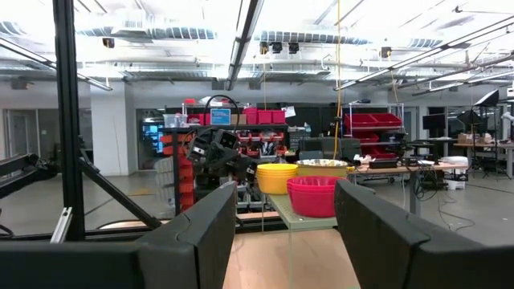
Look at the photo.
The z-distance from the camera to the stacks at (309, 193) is 45.1 cm.
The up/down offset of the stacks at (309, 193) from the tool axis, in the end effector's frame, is 17.9 cm down.
